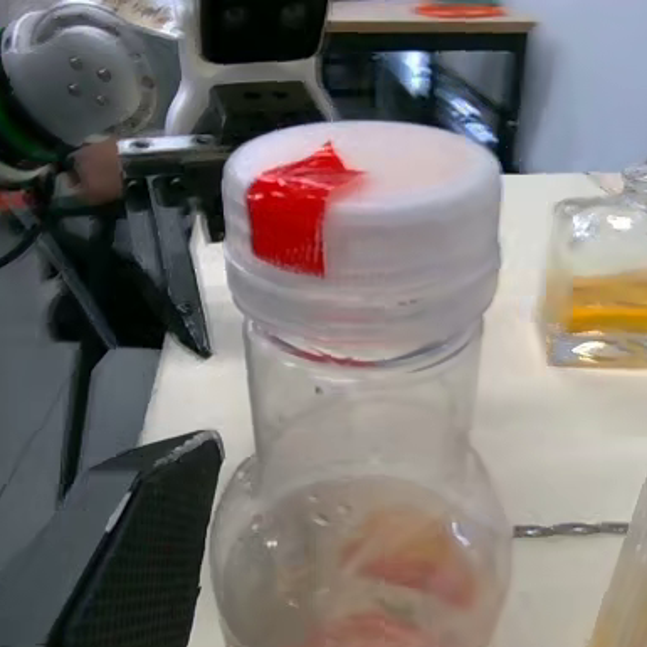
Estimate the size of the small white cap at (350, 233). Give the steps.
Real size ≈ 3.4 cm
Edges: (227, 233), (496, 233)
Size in pixels = 496 − 227 = 269 px
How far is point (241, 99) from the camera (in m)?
0.236
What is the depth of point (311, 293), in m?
0.079
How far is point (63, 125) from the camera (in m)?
0.295
